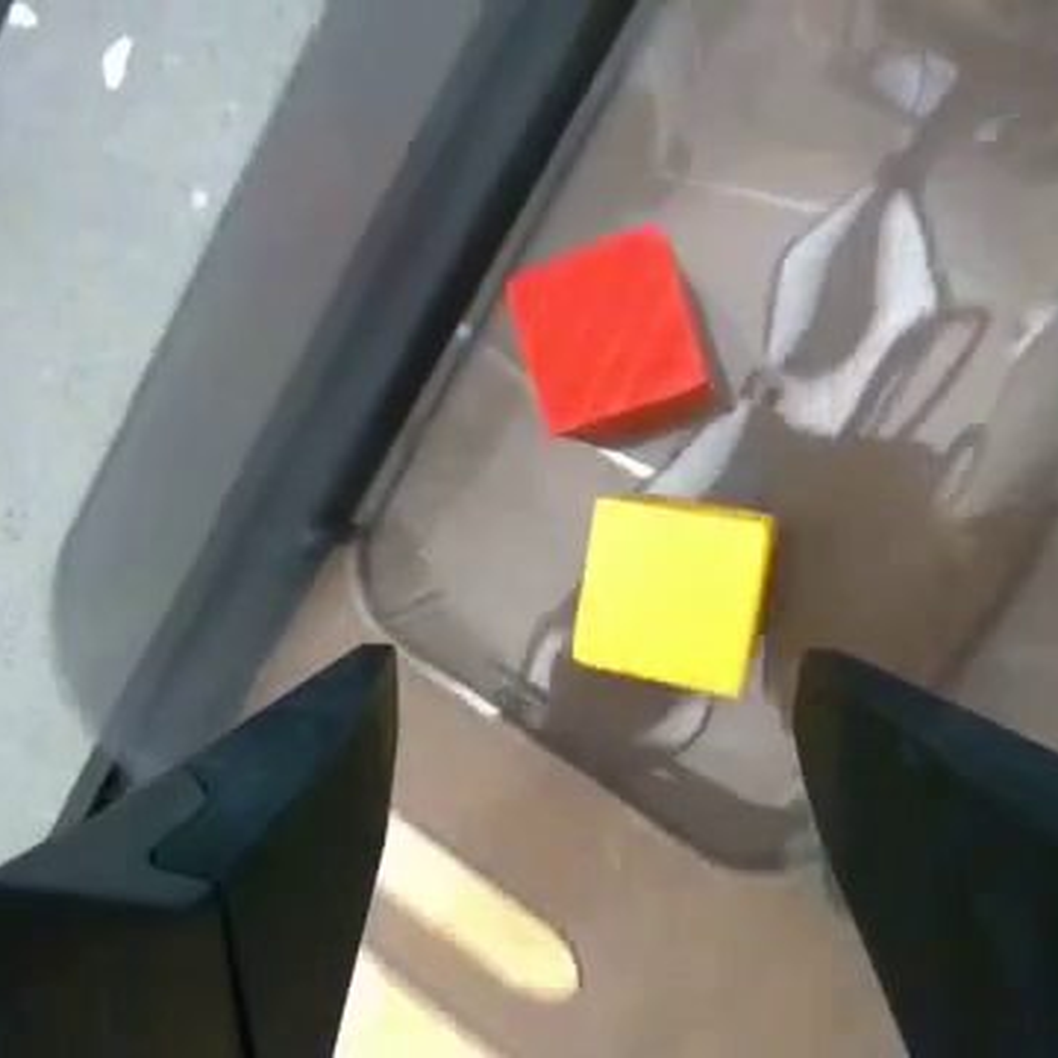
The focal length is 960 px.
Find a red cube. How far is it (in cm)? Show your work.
Location: (609, 333)
Endpoints: (528, 374), (699, 311)
Size in pixels = sqrt((699 - 528)**2 + (374 - 311)**2) = 182 px
True size ~ 3.1 cm
Distance from the camera = focal length * true size / size in pixels = 960 * 3.1 / 182 = 16.4 cm
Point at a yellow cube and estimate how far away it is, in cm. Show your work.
Location: (674, 598)
Endpoints: (657, 682), (690, 500)
Size in pixels = sqrt((690 - 657)**2 + (682 - 500)**2) = 185 px
True size ~ 3.2 cm
Distance from the camera = focal length * true size / size in pixels = 960 * 3.2 / 185 = 16.6 cm
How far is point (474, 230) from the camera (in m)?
0.189
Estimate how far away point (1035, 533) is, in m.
0.176
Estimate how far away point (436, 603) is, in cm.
21.0
